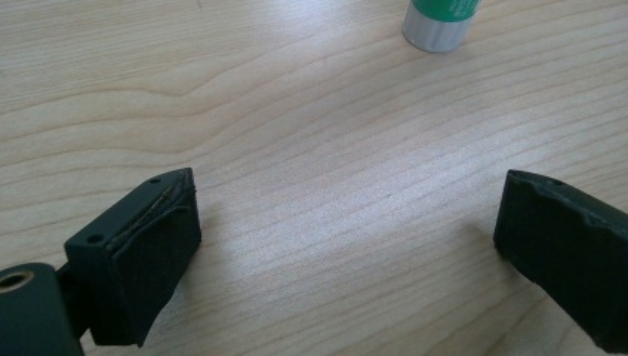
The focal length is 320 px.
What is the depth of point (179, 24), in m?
0.137
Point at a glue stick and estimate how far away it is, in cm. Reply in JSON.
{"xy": [439, 18], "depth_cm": 11.6}
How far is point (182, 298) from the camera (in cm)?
9.1
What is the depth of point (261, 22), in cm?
13.7
